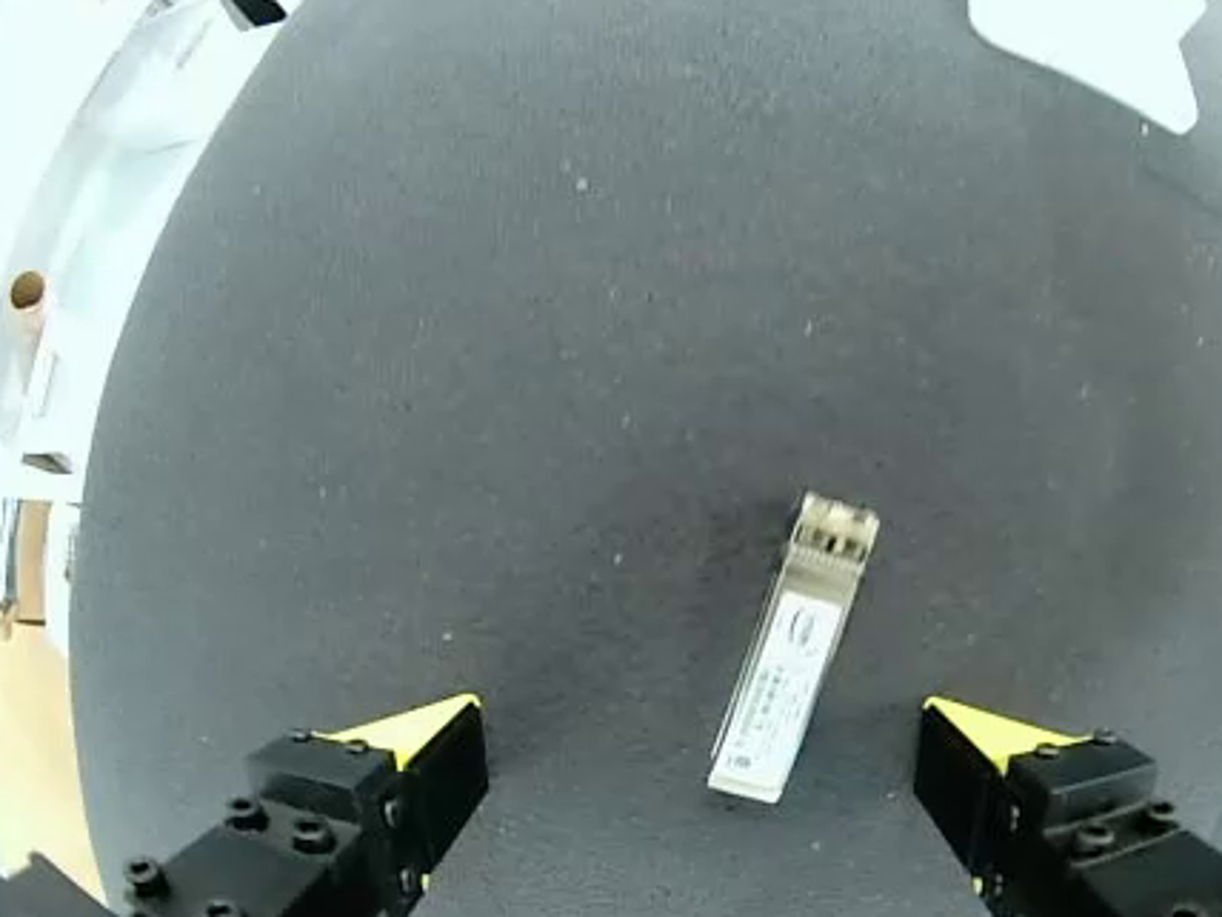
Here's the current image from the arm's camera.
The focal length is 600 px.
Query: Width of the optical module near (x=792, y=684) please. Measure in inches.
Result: about 0.6 inches
